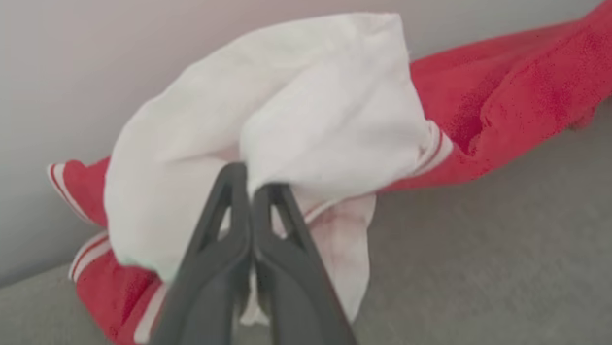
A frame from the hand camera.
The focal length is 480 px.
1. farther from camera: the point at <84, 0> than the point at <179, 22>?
No.
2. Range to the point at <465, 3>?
36.7 cm.
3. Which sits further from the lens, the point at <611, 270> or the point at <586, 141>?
The point at <586, 141>.
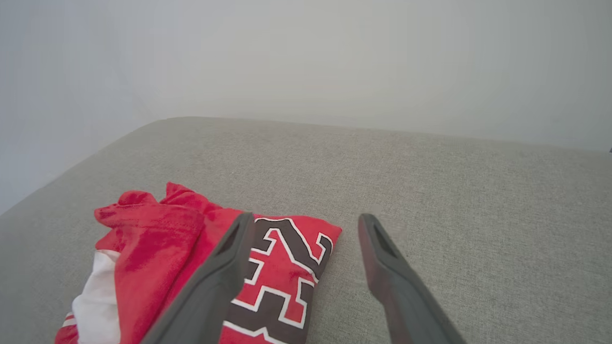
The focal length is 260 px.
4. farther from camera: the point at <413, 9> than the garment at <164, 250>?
Yes.
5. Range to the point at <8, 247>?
34.2 cm.
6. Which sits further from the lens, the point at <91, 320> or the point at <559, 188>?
The point at <559, 188>.
